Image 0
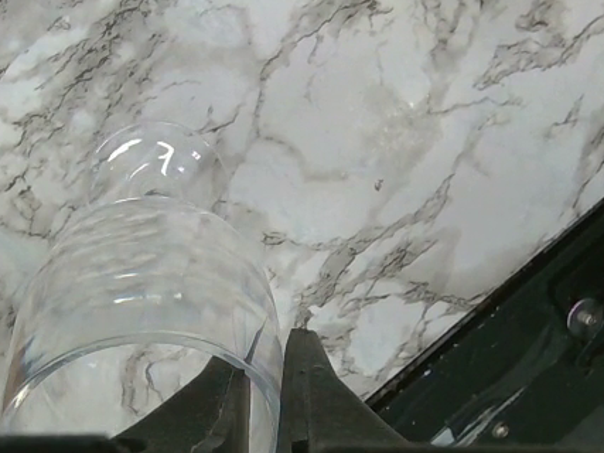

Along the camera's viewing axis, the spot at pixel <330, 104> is 31 cm out.
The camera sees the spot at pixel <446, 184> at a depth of 34 cm.
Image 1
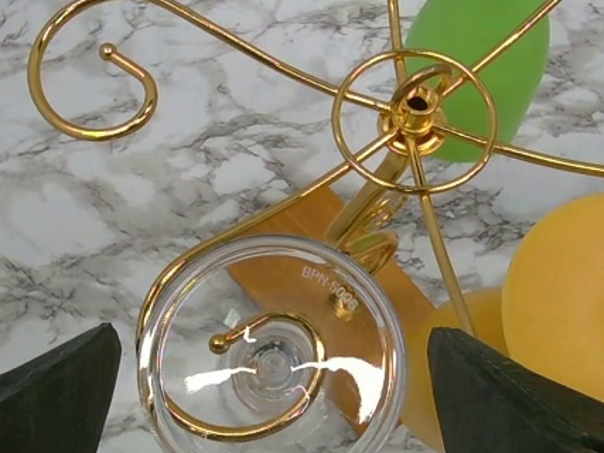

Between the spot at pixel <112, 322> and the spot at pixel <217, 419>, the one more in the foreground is the spot at pixel <217, 419>.
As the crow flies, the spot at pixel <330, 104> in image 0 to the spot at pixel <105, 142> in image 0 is 12 cm.
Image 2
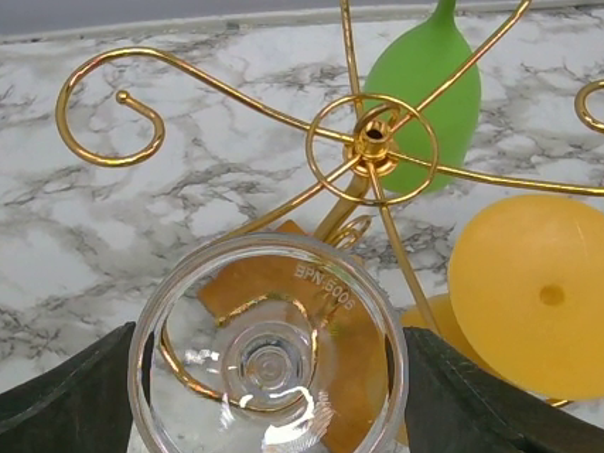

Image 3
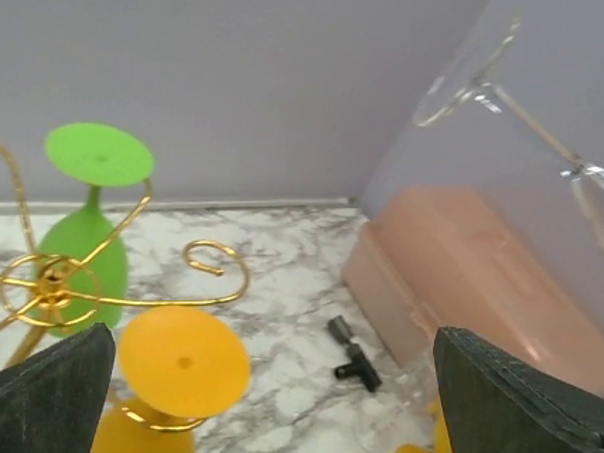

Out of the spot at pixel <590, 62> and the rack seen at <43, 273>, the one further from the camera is the spot at pixel <590, 62>.
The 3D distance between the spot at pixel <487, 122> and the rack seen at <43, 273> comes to 84 cm.
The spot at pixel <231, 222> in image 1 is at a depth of 52 cm.
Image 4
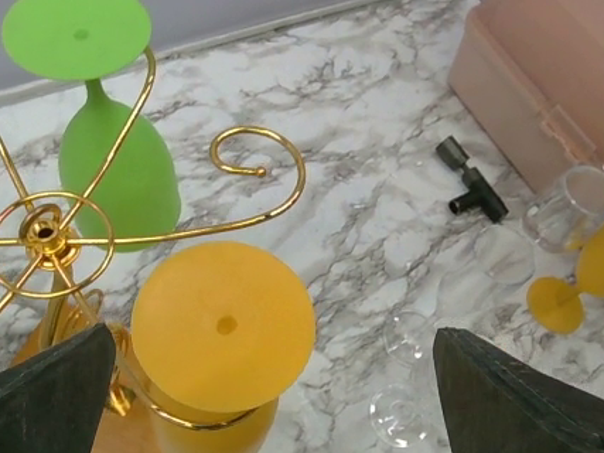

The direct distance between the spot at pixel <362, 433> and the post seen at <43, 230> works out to 41 cm.
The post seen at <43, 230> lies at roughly 25 cm from the camera.
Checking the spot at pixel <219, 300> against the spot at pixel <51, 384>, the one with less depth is the spot at pixel <51, 384>.
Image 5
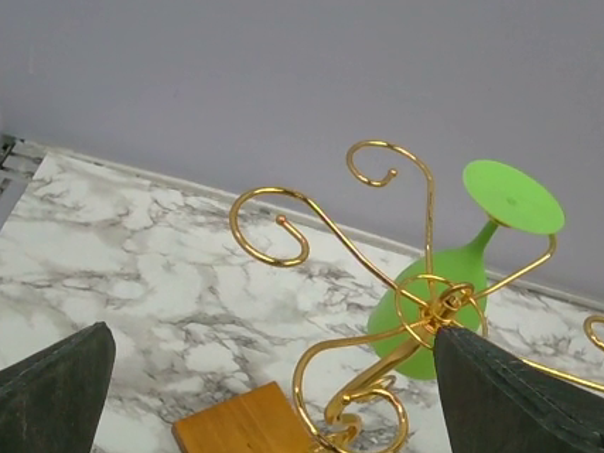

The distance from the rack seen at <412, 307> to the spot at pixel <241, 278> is 39 cm.
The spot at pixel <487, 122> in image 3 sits 98 cm from the camera.
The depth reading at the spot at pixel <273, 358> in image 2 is 14 cm.
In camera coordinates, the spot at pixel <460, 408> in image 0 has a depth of 37 cm.
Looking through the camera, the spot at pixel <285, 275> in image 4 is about 24 cm away.
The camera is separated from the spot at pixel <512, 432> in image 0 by 38 cm.
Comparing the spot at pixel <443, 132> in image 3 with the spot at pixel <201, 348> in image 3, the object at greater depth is the spot at pixel <443, 132> in image 3.
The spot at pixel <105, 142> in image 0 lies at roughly 29 cm from the camera.
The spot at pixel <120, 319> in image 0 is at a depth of 12 cm.
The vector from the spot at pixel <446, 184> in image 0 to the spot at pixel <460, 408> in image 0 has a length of 15 cm.
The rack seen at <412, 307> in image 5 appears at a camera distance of 33 cm.
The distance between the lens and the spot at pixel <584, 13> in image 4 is 62 cm.
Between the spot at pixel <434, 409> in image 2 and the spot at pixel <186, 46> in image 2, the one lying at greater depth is the spot at pixel <186, 46> in image 2.
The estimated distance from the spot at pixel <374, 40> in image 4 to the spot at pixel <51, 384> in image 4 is 82 cm.
